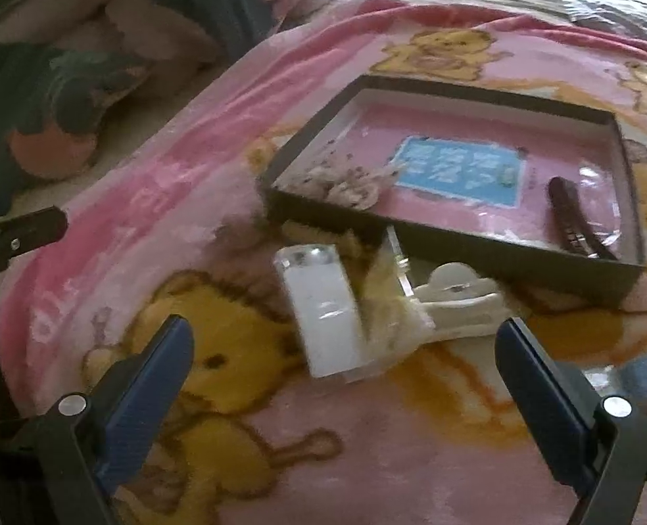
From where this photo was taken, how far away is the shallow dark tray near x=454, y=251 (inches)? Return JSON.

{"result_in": 10.5}

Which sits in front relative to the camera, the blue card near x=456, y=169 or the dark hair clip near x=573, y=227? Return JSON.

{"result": "dark hair clip"}

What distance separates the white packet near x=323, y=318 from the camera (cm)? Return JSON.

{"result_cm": 23.9}

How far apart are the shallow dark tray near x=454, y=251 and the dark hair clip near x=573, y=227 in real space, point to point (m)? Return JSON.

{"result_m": 0.096}

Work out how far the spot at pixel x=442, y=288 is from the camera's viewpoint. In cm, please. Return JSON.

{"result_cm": 23.4}

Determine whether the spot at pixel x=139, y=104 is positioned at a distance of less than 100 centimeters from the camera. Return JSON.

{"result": true}

